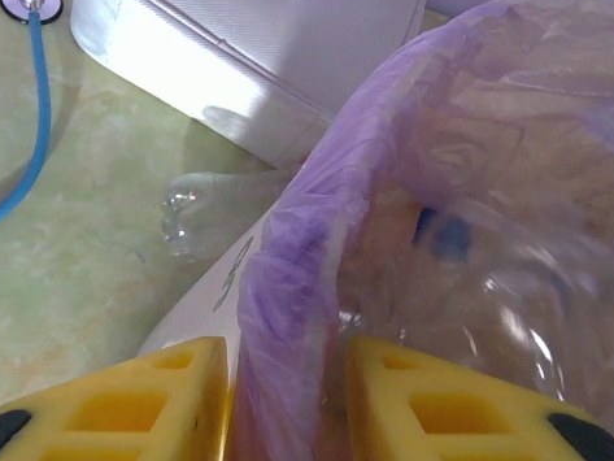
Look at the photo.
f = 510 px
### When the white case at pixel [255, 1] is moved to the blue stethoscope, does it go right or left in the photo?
left

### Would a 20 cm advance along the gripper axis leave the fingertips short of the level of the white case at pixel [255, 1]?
yep

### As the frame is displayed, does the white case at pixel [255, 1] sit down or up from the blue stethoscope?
up

